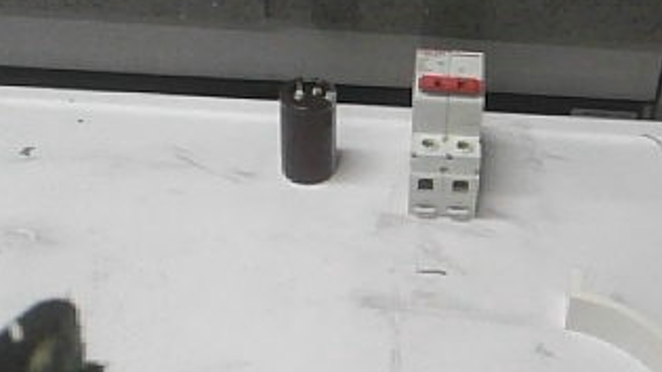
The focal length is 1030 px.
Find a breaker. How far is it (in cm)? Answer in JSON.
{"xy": [448, 76], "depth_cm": 51.4}
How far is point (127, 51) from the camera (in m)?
0.613
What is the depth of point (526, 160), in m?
0.578
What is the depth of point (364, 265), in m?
0.508
